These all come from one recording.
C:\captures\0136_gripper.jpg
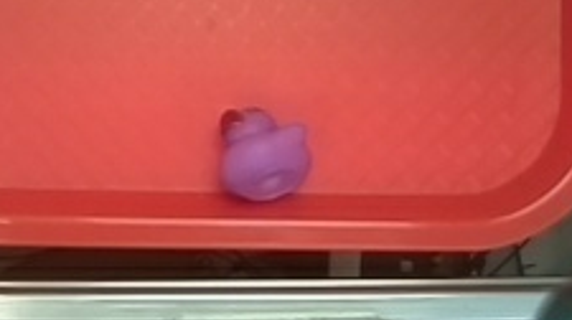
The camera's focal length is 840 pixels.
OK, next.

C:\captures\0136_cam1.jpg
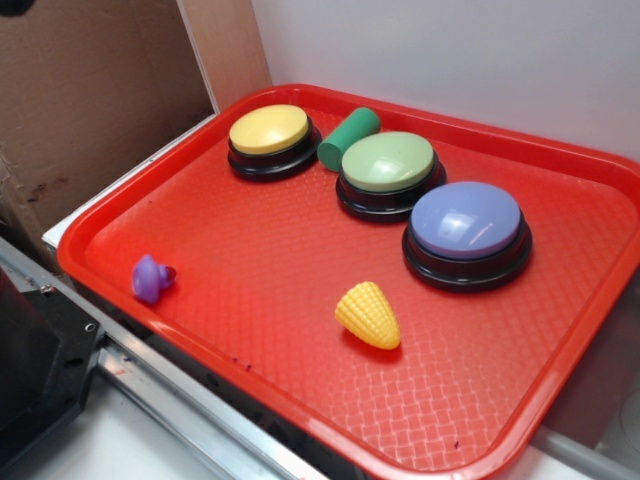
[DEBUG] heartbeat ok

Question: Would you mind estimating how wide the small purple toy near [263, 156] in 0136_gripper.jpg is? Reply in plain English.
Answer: About 3.0 cm.

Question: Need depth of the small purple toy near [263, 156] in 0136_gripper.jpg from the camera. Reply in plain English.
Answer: Approximately 27.1 cm.

